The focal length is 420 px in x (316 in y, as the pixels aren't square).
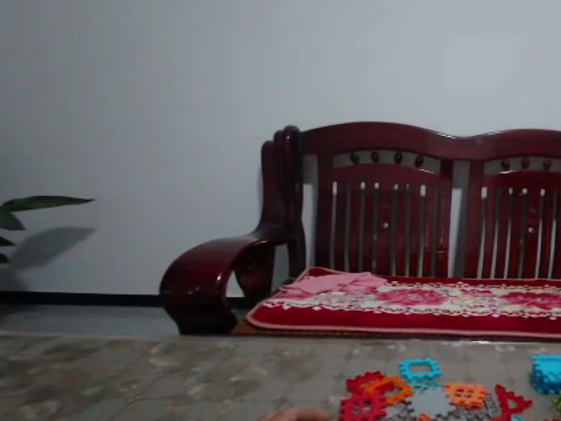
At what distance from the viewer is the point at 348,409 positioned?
17.96 inches

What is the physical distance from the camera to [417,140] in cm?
136.9

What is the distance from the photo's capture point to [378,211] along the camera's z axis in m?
1.402

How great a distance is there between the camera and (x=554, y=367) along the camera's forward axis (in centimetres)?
42.4

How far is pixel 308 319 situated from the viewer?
3.252 ft

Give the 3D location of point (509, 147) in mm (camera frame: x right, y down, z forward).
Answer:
(721, -301, 1292)

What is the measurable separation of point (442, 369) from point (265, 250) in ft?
2.915

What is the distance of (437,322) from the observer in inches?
34.60

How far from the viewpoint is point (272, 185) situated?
1.502m

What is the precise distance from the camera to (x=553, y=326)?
2.549ft

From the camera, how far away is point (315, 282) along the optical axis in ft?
4.269

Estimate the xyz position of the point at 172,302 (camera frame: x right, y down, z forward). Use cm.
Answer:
(-21.8, 26.2, 101.7)

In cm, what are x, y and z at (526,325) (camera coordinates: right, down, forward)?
(52.3, 33.4, 80.0)
